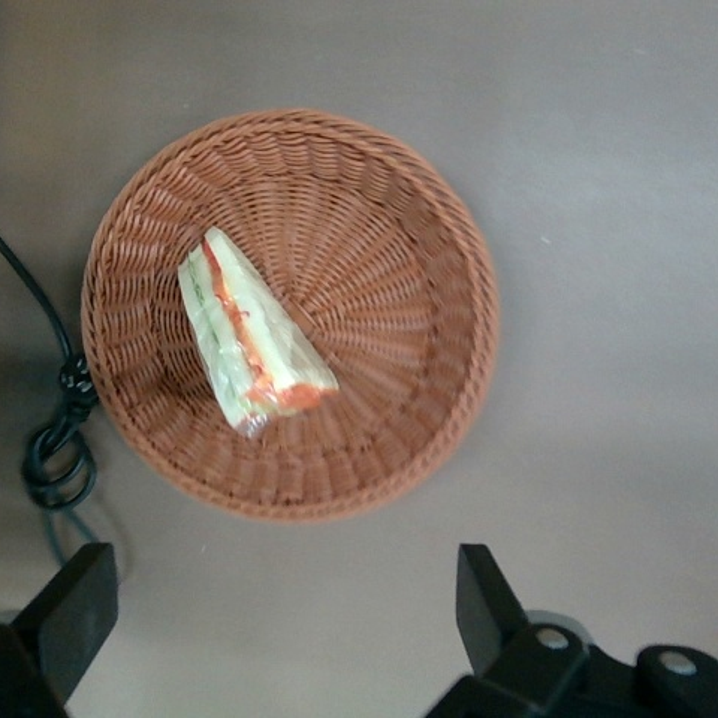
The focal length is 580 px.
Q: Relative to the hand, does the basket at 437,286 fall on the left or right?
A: Right!
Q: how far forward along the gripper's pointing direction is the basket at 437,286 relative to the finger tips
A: Something like 11.0 in.
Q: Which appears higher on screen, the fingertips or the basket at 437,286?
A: The basket at 437,286 is higher in the photo.
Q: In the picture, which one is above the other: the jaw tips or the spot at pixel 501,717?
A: In the picture, the jaw tips are above the spot at pixel 501,717.
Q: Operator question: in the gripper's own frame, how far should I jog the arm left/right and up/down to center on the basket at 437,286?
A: Shift 3.5 in right and 2.6 in up.
